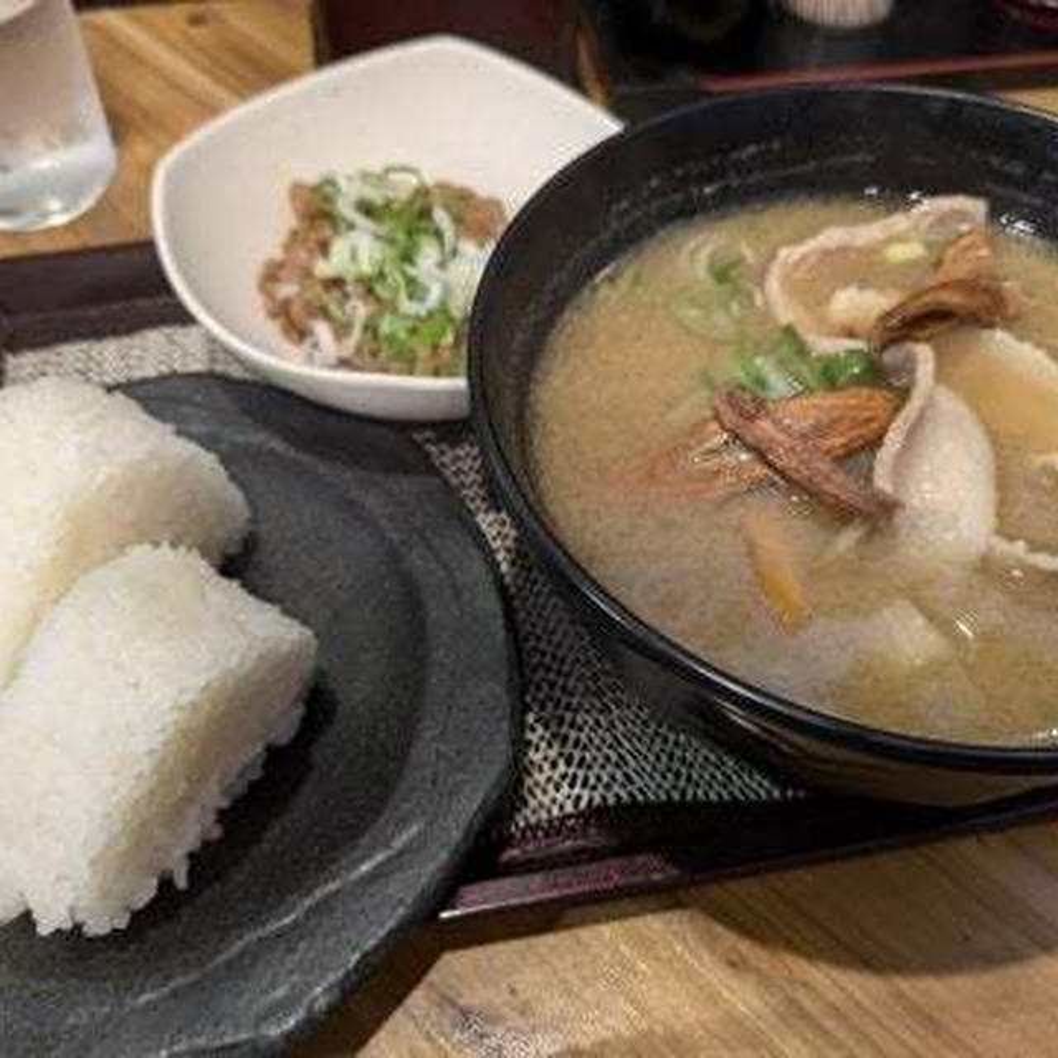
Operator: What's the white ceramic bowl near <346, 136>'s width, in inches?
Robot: ~5 in
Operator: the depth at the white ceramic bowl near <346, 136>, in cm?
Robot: ~56 cm
